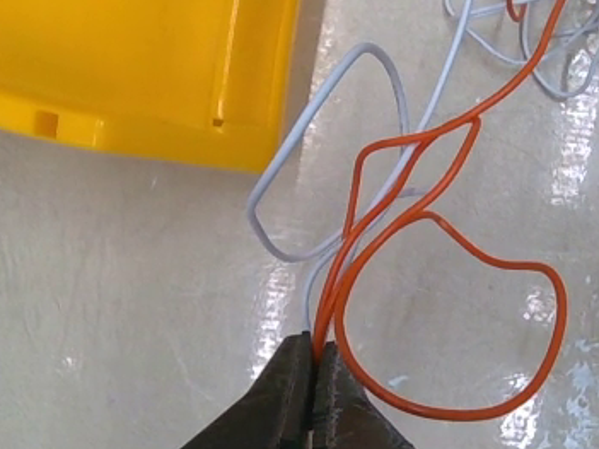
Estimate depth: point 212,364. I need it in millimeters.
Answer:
That's 271 mm.
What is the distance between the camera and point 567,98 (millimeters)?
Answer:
244 mm, roughly.
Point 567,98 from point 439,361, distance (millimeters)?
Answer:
Best guess: 112 mm.
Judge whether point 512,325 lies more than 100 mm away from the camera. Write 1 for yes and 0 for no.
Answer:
1
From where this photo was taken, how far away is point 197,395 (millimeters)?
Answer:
Roughly 272 mm.
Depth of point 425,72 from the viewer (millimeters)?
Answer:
Its depth is about 252 mm.
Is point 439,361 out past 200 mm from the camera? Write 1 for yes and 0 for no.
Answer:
1
